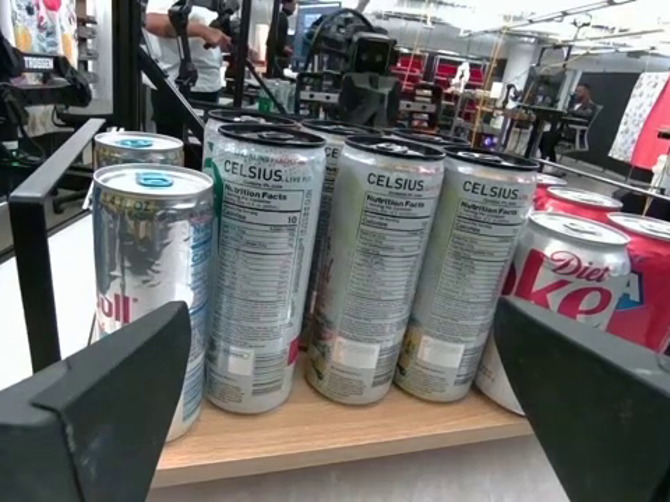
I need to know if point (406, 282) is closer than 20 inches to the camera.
Yes
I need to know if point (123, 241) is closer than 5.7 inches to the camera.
No
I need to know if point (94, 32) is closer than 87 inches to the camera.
No
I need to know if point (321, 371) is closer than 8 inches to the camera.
No
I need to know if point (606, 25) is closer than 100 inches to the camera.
No
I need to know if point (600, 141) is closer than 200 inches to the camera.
Yes
